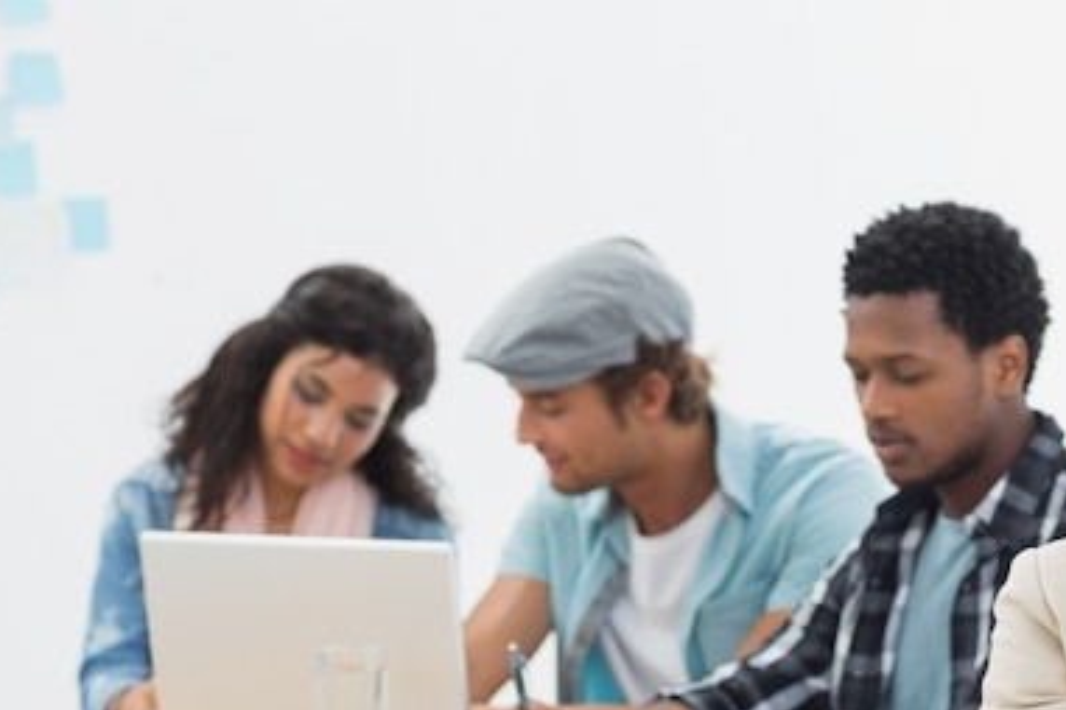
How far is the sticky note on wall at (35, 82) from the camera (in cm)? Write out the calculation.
Edges: (8, 79), (61, 79)
Physical size ≈ 9.3 cm
Size in the image = 61 − 8 = 53 px
Focal length ≈ 2470 px
Depth = focal length × physical size / size in the image = 2470 × 9.3 / 53 = 433.4 cm
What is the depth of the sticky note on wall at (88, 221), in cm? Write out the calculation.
Edges: (85, 196), (85, 252)
Physical size ≈ 10.1 cm
Size in the image = 252 − 196 = 56 px
Depth = focal length × physical size / size in the image = 2470 × 10.1 / 56 = 445.5 cm
